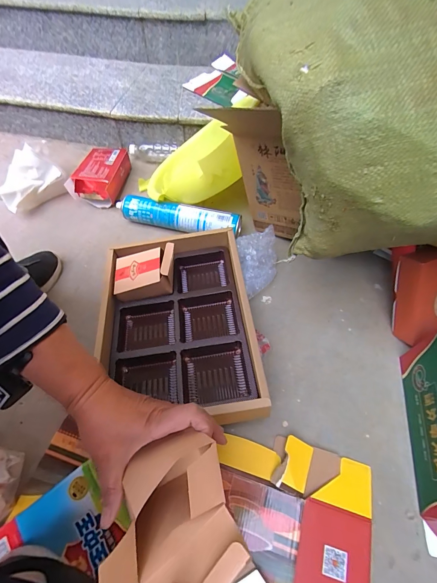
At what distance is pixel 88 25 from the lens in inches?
37.95

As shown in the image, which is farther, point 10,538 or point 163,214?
point 163,214

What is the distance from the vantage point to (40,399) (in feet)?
1.79

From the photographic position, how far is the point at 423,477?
44.2 cm

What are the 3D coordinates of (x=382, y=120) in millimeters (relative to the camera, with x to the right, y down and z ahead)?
(155, -162, 278)

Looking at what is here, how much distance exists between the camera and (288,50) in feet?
1.02

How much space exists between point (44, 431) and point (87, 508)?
161 mm

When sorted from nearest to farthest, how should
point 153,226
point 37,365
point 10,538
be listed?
point 37,365
point 10,538
point 153,226

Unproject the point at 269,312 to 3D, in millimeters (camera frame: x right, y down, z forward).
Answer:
(109, 46, 630)

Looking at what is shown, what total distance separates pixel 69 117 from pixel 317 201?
89.8 centimetres

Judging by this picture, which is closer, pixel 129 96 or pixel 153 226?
pixel 153 226

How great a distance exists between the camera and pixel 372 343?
579mm

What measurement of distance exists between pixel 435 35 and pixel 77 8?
3.667ft

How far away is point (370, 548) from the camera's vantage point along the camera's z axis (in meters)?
0.41

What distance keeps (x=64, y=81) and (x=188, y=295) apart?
0.87 metres

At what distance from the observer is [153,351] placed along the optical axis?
0.53m

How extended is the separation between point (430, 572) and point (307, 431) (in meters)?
0.23

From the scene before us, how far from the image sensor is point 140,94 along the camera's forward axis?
0.90 meters

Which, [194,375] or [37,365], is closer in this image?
[37,365]

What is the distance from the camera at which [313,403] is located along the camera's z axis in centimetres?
52.9

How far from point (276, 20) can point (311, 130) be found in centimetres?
14.0

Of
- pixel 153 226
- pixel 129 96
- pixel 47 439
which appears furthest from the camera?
pixel 129 96

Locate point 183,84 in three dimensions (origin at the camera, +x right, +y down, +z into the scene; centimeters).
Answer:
(-10.9, -65.2, 92.4)
